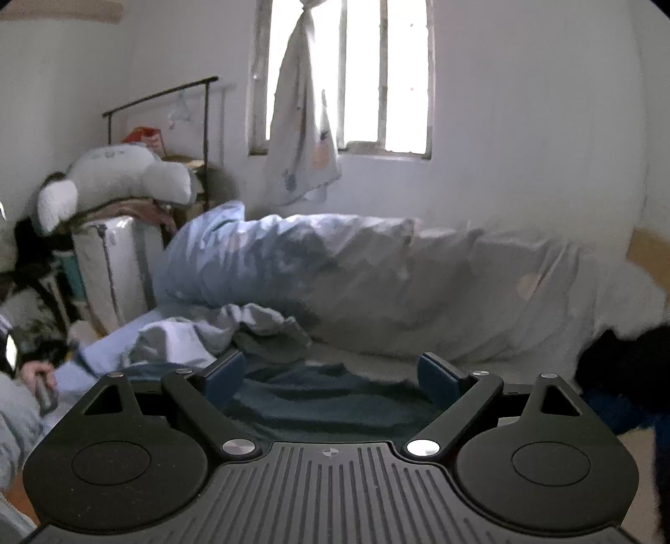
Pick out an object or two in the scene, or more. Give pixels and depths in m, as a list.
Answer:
- bunched light blue duvet (185, 337): 0.675 m
- clothes rail (165, 93): 1.222 m
- plush toy (122, 176): 0.997 m
- dark blue garment (327, 398): 0.620 m
- white suitcase (113, 268): 0.993 m
- white sheet (503, 285): 0.726 m

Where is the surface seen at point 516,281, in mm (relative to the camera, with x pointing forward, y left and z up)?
(724, -481, 2)

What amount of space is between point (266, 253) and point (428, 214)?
0.74 m

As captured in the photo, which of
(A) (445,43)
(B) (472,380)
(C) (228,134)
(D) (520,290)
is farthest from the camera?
(C) (228,134)

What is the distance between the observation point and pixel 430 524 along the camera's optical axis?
0.04 metres

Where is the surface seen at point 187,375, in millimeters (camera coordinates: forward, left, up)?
(86, 45, -29)

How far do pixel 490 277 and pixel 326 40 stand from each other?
1.27 metres

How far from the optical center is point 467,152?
111.8cm

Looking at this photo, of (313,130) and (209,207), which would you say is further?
(209,207)

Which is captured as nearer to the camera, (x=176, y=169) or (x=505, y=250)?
(x=505, y=250)

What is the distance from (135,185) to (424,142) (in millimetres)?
1228

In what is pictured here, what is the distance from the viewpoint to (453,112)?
3.559 ft

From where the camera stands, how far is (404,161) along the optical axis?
122.3 centimetres

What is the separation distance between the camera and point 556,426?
5.5 centimetres

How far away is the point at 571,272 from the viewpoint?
2.283ft

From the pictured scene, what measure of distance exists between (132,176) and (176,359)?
0.87 m

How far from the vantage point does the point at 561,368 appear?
657mm

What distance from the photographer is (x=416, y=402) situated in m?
0.59
